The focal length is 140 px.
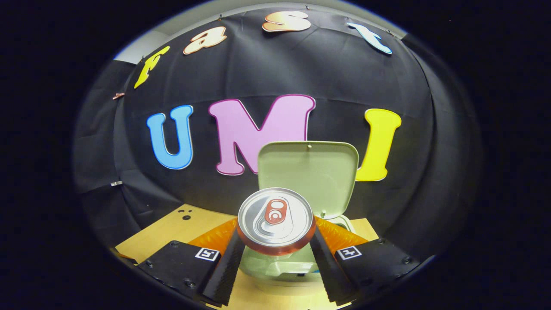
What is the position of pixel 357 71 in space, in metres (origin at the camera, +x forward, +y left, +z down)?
(0.300, -0.265, -0.324)

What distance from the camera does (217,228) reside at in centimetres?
10.2

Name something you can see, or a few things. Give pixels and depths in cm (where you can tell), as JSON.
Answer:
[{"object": "pop can", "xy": [275, 220], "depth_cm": 9.1}, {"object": "green desktop garbage bin", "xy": [280, 266]}, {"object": "raised lid", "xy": [308, 172], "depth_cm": 25.3}]

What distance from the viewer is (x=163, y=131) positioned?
17.71 inches

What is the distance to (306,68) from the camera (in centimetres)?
32.9

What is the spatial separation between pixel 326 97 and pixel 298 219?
0.392m

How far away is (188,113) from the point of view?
418 millimetres

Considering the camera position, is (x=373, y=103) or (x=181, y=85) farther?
(x=181, y=85)

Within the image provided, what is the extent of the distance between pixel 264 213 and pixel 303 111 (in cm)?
36.1

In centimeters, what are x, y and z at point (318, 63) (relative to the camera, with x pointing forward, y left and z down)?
(31.7, -13.1, -33.8)

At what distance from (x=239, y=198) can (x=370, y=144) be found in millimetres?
567

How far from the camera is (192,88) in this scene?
0.386m

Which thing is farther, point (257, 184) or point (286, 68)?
point (257, 184)

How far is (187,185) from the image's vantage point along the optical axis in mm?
582

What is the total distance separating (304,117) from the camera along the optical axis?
38.6 centimetres

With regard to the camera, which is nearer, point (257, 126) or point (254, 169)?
point (257, 126)

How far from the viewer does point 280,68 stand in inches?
13.43

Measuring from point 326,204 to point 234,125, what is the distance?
0.369 meters
